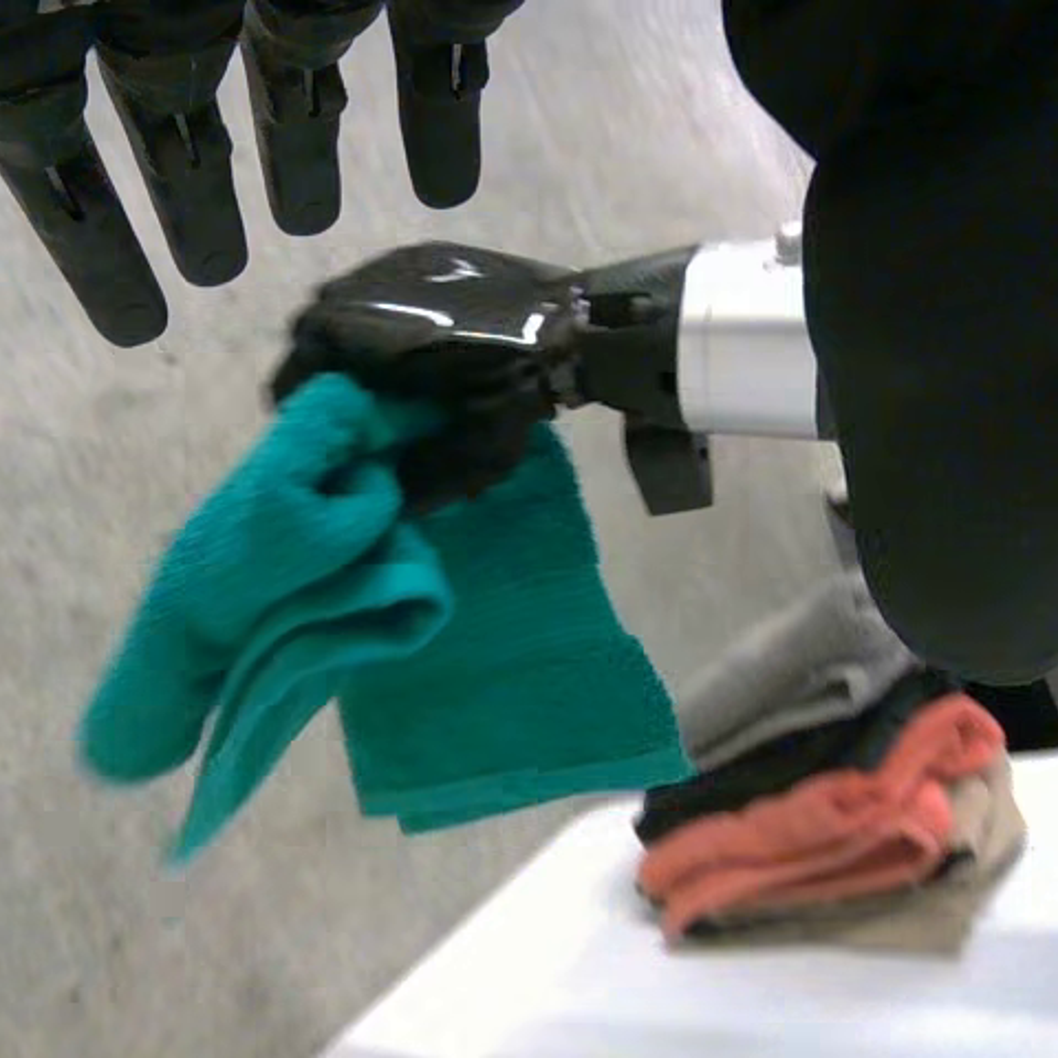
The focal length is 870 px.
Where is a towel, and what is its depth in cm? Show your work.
Position in the image: (812, 666)
Endpoints: (752, 628), (813, 725)
Size in the image = sqrt((813 - 752)**2 + (725 - 628)**2) = 115 px
Actual size ~ 7.8 cm
Distance from the camera = focal length * actual size / size in the image = 870 * 7.8 / 115 = 59.0 cm
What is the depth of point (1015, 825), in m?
0.564
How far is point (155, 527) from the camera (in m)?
0.735
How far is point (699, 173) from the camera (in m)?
1.751
